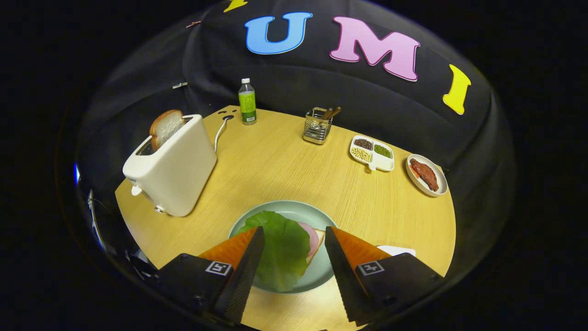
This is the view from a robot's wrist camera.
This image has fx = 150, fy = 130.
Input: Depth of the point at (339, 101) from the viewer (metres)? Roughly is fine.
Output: It's about 0.54 metres away.
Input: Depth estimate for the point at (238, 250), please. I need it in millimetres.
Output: Around 94 millimetres.
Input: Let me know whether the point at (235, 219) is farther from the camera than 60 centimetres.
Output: No
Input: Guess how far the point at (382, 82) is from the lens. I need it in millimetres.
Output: Its depth is about 410 millimetres.
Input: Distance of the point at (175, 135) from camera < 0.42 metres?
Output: Yes
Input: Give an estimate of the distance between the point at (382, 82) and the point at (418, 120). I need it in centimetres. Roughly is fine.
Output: Close to 23 centimetres.
